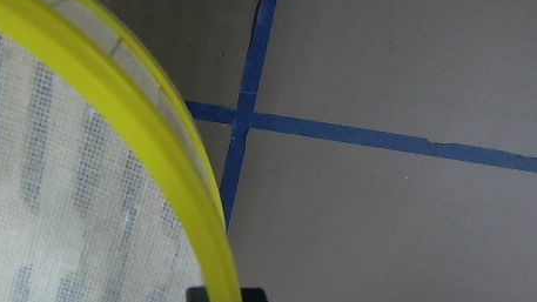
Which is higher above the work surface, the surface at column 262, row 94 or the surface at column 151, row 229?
the surface at column 151, row 229

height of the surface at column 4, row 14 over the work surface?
183 mm

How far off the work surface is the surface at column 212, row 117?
0 mm

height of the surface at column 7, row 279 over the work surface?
144 mm

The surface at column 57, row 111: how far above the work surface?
148 mm

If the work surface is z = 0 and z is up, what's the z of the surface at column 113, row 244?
148 mm

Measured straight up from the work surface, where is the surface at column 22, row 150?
146 mm

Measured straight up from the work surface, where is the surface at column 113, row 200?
148 mm

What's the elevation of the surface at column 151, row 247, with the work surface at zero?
150 mm

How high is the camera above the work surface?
293 mm

